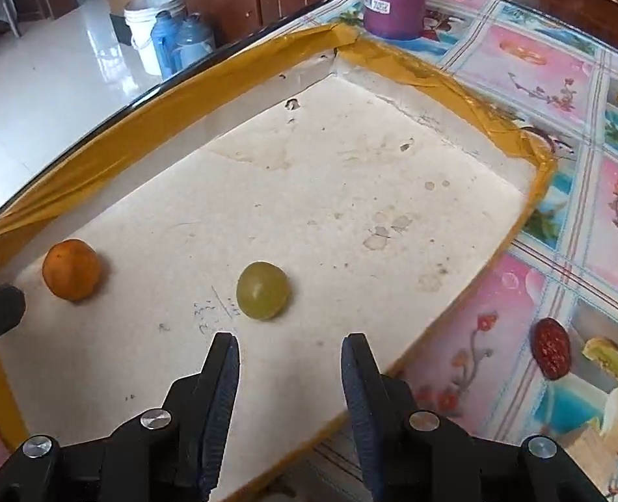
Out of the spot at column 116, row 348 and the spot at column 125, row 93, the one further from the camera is the spot at column 125, row 93.
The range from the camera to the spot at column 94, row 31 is 85.7 inches.
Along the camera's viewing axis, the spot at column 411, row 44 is 13.4 inches out.
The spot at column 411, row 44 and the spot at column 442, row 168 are 7.2 inches apart.
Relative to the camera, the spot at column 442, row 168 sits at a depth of 9.2 inches.
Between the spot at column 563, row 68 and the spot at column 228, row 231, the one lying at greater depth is the spot at column 563, row 68.
